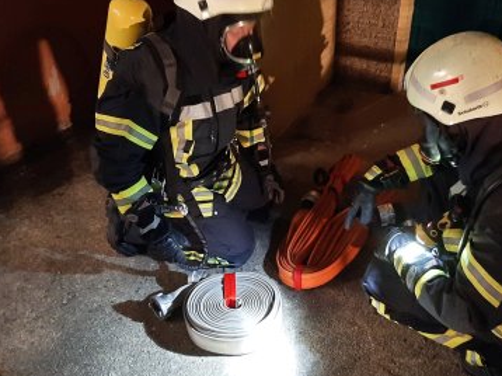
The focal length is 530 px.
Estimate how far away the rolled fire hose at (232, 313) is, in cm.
192.9
